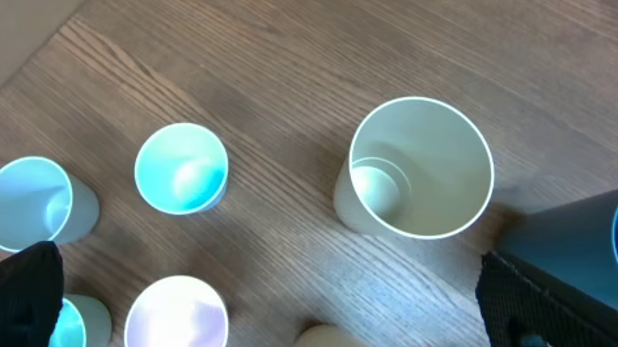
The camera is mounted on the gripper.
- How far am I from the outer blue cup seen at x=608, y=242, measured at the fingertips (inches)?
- around 10.6 inches
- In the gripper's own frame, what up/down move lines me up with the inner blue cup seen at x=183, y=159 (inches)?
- 5.9 inches down
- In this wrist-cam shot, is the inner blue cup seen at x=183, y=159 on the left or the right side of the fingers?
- left
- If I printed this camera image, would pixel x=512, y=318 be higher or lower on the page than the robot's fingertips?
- lower
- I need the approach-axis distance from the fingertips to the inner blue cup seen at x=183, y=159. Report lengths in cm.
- around 28.2 centimetres
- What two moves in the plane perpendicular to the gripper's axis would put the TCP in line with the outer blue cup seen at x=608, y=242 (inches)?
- 8.2 inches right, 4.5 inches down
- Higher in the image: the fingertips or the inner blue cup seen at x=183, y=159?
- the inner blue cup seen at x=183, y=159
